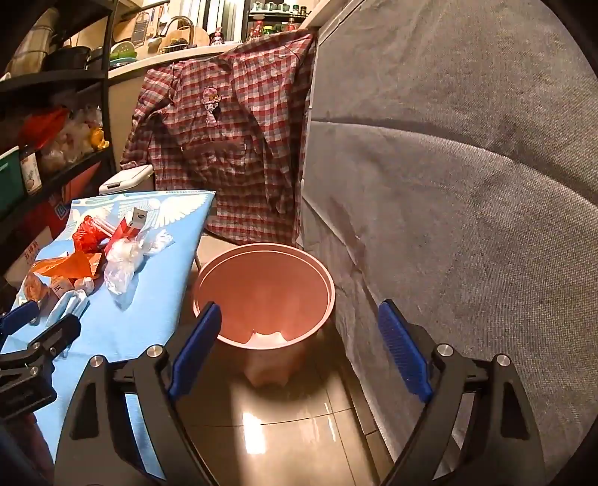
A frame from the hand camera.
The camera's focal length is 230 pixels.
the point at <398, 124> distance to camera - 184 mm.
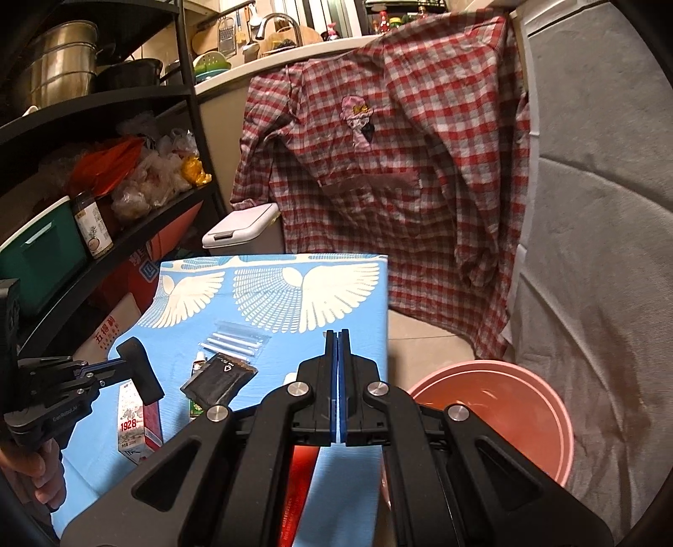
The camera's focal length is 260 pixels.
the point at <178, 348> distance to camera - 344 mm.
